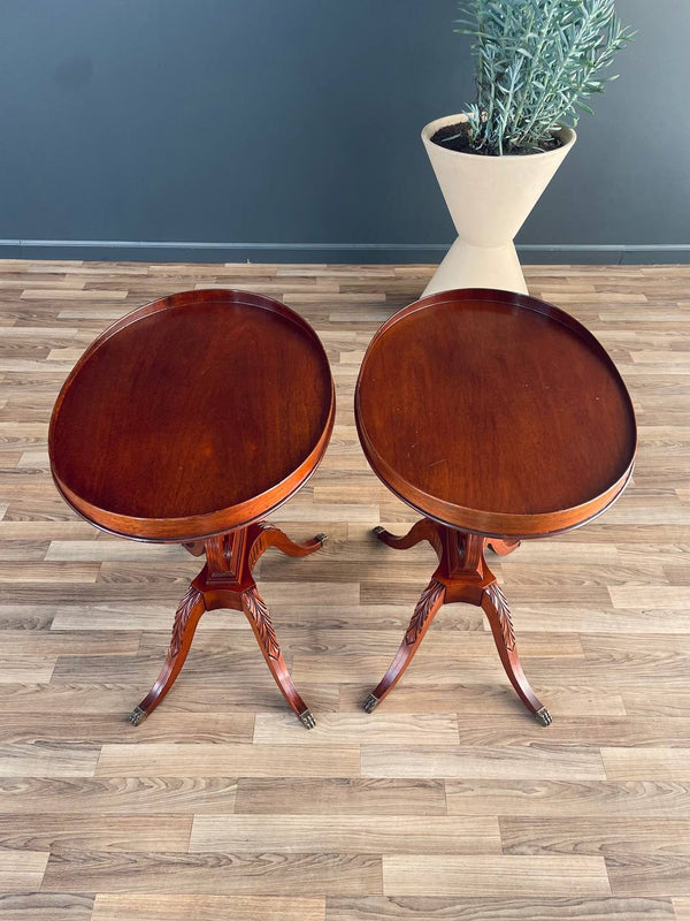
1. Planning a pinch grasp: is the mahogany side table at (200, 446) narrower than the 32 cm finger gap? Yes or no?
no
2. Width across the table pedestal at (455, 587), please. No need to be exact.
35 cm
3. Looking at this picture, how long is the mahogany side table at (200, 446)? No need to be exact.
76 cm
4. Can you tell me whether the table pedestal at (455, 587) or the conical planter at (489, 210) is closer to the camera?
the table pedestal
